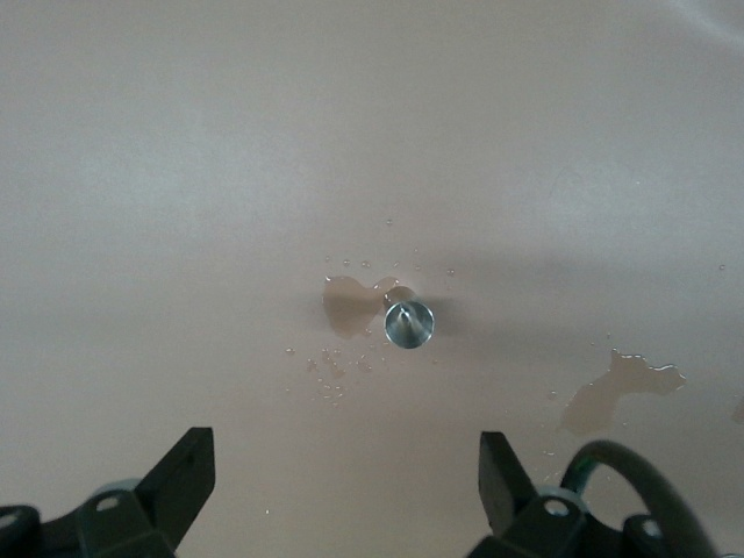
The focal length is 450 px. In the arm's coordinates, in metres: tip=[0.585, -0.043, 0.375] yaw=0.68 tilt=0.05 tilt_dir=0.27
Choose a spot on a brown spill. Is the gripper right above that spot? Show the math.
Brown spill: at (352, 305)
Spot straight below the gripper: (352, 301)
Offset right in the picture ≈ 0.000 m
Offset up in the picture ≈ -0.004 m
Picture right, in the arm's axes = (cos(yaw), sin(yaw)) = (cos(0.68), sin(0.68)) = (0.778, 0.629)
Picture up, in the arm's axes = (-sin(yaw), cos(yaw)) = (-0.629, 0.778)
Move = offset right × picture right + offset up × picture up = 0.000 × (0.778, 0.629) + (-0.004) × (-0.629, 0.778) = (0.003, -0.003) m
New position = tip + move = (0.585, -0.043) + (0.003, -0.003) = (0.588, -0.046) m
Length of the move = √(0.003² + (-0.003)²) = 0.004 m
Lined up (within 0.02 m)? 0.004 < 0.02, so yes
